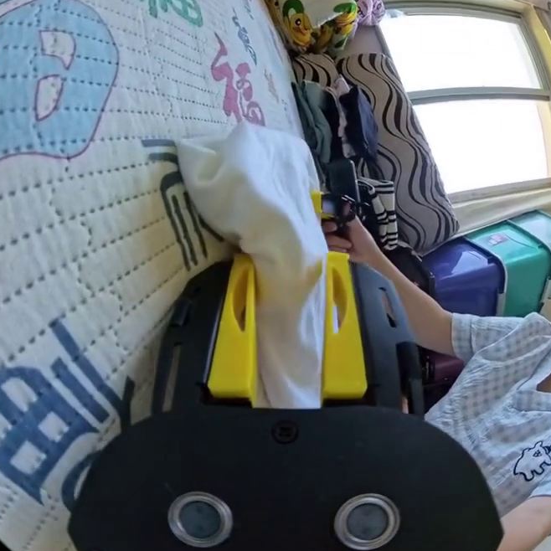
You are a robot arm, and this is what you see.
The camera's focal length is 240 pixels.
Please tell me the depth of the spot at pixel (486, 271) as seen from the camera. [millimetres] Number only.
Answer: 649
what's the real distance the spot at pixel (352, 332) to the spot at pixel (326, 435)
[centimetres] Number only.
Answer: 3.8
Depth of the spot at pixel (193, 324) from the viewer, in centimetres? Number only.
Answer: 8.4
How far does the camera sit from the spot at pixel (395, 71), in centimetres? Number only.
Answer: 70.5
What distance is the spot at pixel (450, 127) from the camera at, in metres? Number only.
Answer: 0.983
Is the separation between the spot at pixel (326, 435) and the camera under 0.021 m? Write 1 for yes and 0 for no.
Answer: 0
